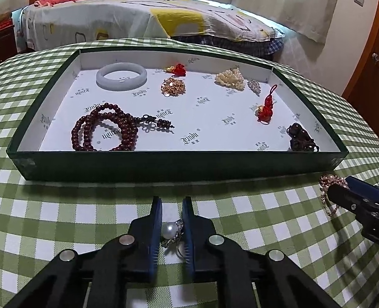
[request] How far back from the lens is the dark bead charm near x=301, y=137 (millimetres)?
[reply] 209 mm
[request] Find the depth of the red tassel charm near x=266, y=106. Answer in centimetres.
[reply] 23.6 cm
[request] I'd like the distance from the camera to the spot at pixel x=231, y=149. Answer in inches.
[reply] 7.2 in
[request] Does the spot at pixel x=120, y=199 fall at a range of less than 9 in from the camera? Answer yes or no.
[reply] yes
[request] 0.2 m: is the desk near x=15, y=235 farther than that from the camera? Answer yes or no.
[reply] no
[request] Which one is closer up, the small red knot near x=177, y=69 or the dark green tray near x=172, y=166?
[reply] the dark green tray
